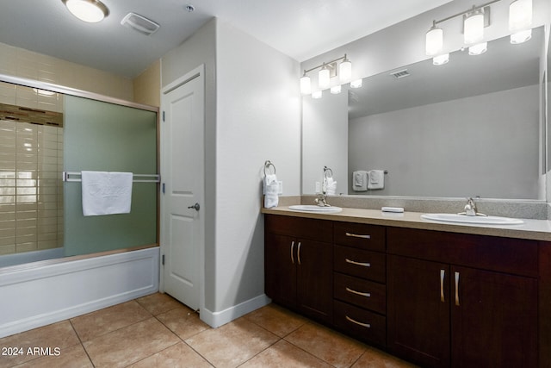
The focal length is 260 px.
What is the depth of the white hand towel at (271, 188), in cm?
224.2
